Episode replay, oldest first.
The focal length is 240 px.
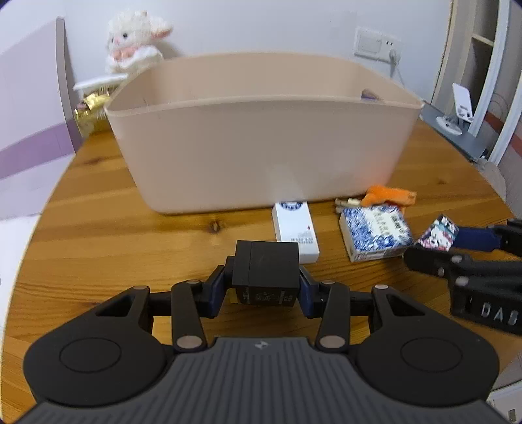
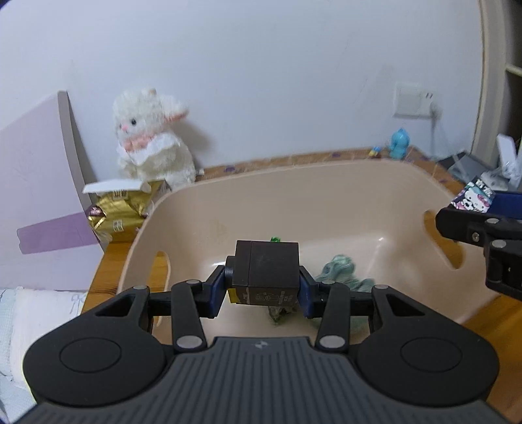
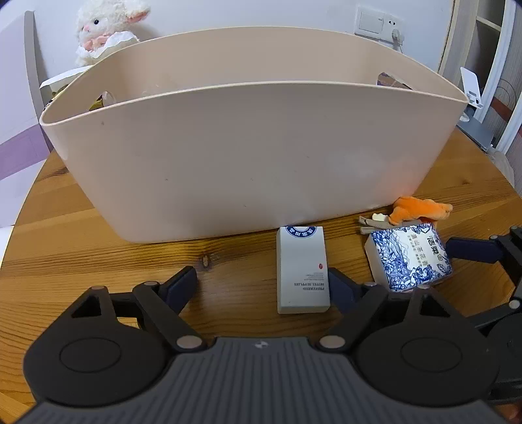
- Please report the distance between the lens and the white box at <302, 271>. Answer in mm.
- 151mm
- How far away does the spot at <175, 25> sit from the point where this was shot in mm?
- 388mm
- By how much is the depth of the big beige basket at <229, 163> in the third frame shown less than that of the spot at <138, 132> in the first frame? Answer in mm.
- 38mm
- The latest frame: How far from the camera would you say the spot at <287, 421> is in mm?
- 34mm
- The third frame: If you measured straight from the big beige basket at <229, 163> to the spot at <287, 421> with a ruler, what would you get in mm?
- 105mm
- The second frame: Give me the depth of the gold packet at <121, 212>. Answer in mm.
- 355mm
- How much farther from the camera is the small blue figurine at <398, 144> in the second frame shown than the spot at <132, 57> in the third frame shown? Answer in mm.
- 297mm
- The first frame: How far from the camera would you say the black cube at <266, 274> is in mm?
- 130mm
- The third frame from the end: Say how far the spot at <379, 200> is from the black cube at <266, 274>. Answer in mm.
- 155mm
